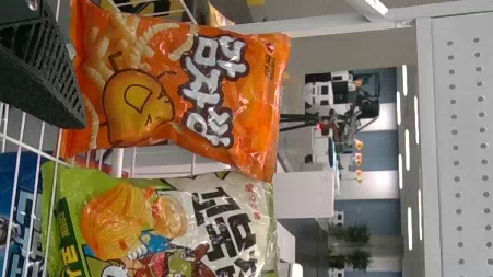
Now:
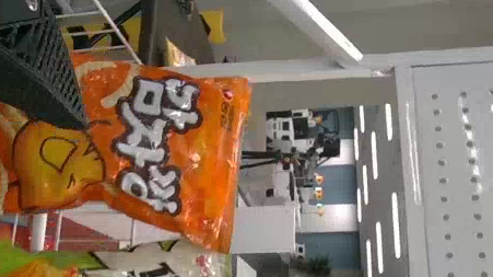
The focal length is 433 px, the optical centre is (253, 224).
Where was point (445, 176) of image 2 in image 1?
[456, 113]
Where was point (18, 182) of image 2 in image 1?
[107, 122]
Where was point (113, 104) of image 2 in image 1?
[178, 58]
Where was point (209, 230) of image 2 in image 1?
[255, 161]
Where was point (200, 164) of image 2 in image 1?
[248, 107]
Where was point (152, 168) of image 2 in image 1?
[210, 109]
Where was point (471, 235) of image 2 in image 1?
[477, 162]
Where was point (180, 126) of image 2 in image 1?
[232, 75]
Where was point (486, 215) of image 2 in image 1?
[491, 144]
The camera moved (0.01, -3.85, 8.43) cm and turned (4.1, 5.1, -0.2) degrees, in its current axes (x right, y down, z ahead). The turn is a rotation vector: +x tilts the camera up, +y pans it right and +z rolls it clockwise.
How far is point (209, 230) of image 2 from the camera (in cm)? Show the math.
Same point in image 1: (255, 161)
Lens distortion: small
Without the rotation = (255, 161) rotated by (-4.1, -5.1, 0.2) degrees = (217, 192)
Disparity in y = 192 − 230 = -38 px
Pixels from centre = 192 − 224 = -32 px
Depth = (focal length × move down − pixels from centre × move ahead) ÷ disparity = (433 × (-3.85) − (-32) × 8.43) ÷ (-38) = (-1667.05 − (-269.76)) ÷ (-38) = -1397.29 ÷ (-38) = 36.8 cm
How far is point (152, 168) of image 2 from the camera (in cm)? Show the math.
Same point in image 1: (210, 109)
Lens distortion: small
Without the rotation = (210, 109) rotated by (-4.1, -5.1, 0.2) degrees = (172, 140)
Disparity in y = 140 − 168 = -28 px
Pixels from centre = 140 − 224 = -84 px
Depth = (focal length × move down − pixels from centre × move ahead) ÷ disparity = (433 × (-3.85) − (-84) × 8.43) ÷ (-28) = (-1667.05 − (-708.12)) ÷ (-28) = -958.93 ÷ (-28) = 34.2 cm
